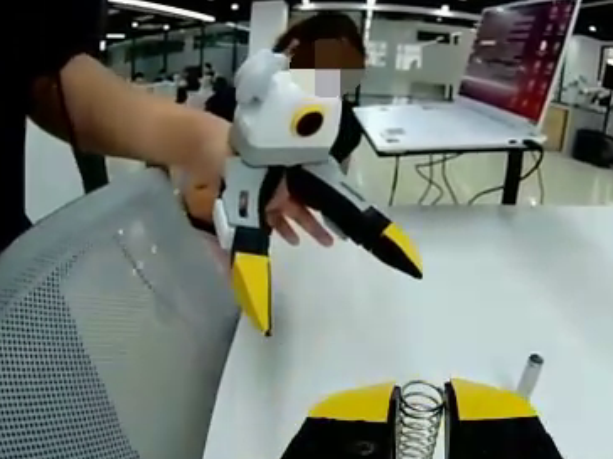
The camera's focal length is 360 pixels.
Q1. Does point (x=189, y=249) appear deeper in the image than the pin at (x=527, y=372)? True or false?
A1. True.

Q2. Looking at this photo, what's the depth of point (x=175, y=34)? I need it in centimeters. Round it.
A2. 520 cm from the camera.

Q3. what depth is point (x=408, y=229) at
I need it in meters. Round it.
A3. Maybe 0.52 m.

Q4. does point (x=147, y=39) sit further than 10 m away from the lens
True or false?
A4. False.

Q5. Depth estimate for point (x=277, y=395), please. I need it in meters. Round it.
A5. Depth: 0.27 m.

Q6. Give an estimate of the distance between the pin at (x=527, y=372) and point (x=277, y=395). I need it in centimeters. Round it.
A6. That's roughly 19 cm.

